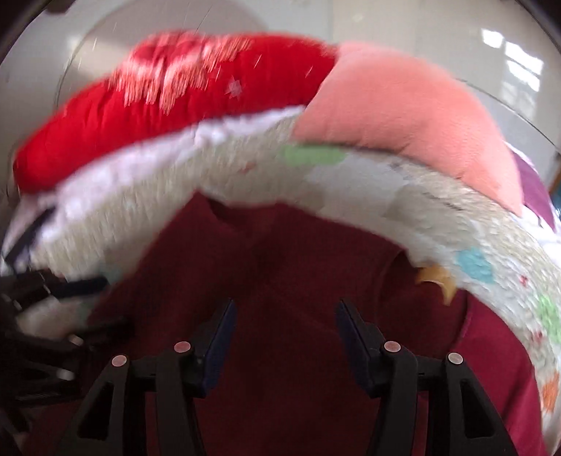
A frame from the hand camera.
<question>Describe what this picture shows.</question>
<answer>A black gripper is held over a crumpled dark red piece of cloth on a light patterned cover, with a red cushion and a pink cushion behind it.</answer>
<question>what's the real distance the red garment at pixel column 280, row 250 to point column 437, row 324
[mm] A rough figure will do. Reply in plain English.</question>
<answer>Around 141 mm, point to point.</answer>
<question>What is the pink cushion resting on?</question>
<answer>It is resting on a light patterned fabric cover.</answer>
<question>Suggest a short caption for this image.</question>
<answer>Gripper over dark red cloth</answer>
<question>Find out if the red garment at pixel column 280, row 250 is farther than 300 mm from the camera
Yes or no?</question>
<answer>No</answer>
<question>please estimate depth for point column 396, row 196
[mm] A rough figure will do. Reply in plain English.</question>
<answer>Looks like 253 mm.</answer>
<question>How far does point column 230, row 410 lie from the point of view of this shot? [mm] A rough figure will do. Reply in plain English.</question>
<answer>I'd say 99 mm.</answer>
